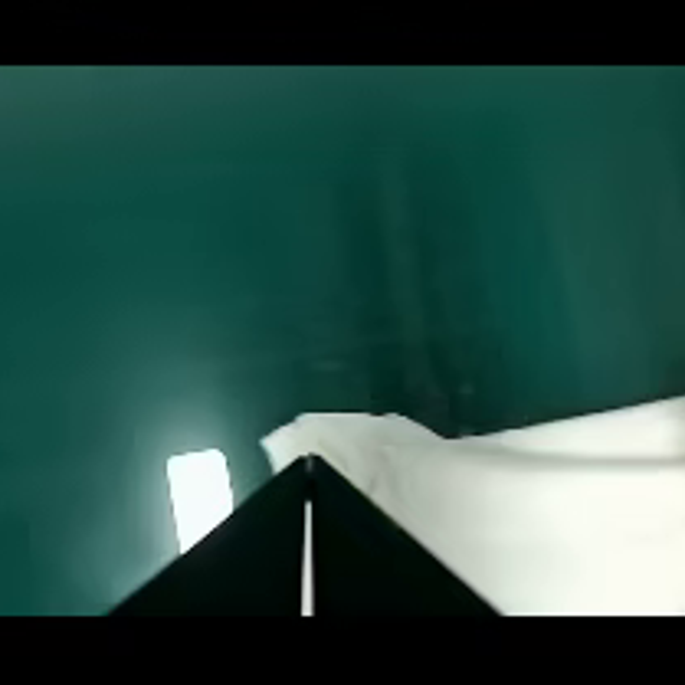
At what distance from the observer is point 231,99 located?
44.5cm

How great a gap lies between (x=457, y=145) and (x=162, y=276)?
0.594 feet

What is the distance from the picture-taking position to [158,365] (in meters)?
0.421

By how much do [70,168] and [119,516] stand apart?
0.632 ft

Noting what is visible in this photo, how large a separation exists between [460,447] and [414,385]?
0.042 meters

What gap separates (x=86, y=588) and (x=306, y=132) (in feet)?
0.895

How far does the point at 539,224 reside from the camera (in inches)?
17.48

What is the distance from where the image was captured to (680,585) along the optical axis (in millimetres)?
398

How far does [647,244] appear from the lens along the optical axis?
445 mm

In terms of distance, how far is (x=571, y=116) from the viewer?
45.4 cm

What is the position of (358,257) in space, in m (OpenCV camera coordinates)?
(0.009, -0.047, 0.436)

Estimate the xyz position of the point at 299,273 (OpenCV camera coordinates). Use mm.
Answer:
(-23, -38, 433)

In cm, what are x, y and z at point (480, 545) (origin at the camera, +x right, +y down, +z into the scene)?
(7.0, 10.3, 40.0)

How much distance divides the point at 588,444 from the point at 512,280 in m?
0.097

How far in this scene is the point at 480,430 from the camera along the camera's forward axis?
0.423 m

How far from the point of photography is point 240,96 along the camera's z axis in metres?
0.445

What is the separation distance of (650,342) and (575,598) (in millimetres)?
144

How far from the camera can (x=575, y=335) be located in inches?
17.12
